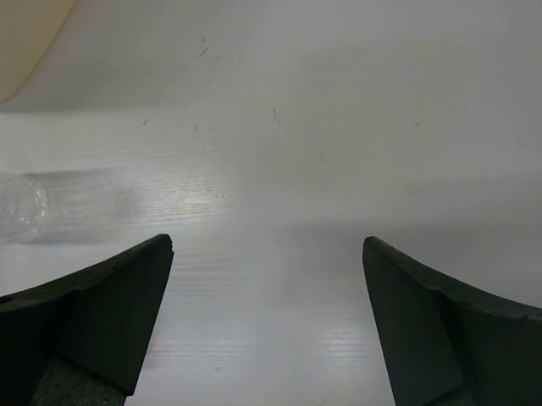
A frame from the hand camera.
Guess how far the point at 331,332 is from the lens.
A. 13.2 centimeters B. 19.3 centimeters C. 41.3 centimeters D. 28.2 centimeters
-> D
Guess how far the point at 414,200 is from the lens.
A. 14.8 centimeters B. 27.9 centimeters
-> B
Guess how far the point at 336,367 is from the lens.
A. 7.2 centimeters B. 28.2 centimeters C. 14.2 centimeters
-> B
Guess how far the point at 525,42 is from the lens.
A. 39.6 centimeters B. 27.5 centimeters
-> B
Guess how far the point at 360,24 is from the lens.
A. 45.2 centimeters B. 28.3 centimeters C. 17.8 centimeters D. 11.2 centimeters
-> B
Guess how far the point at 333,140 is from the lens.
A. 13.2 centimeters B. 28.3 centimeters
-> B
